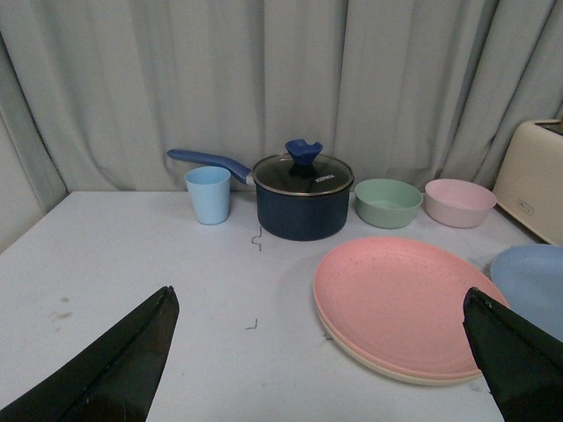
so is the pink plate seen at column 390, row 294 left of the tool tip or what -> no
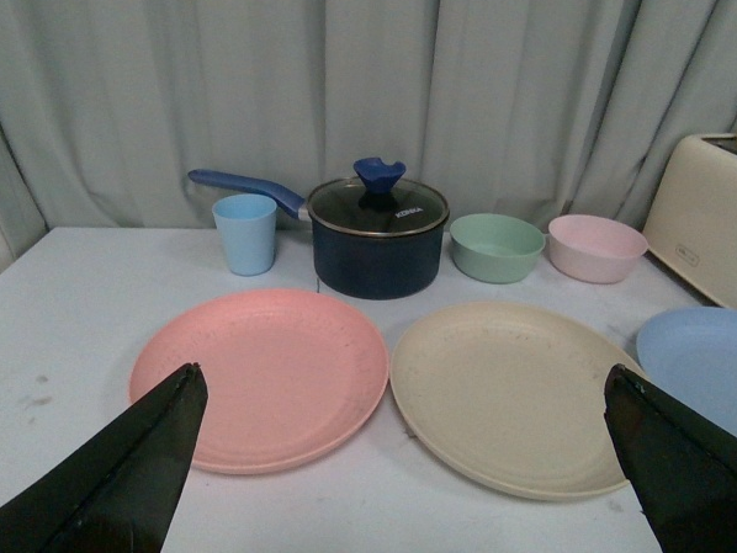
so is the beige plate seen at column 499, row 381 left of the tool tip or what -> no
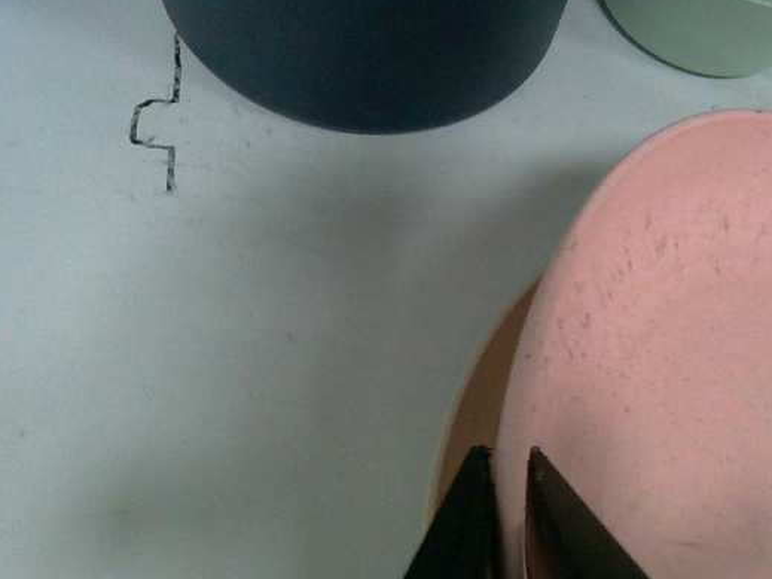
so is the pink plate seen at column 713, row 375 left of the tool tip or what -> no
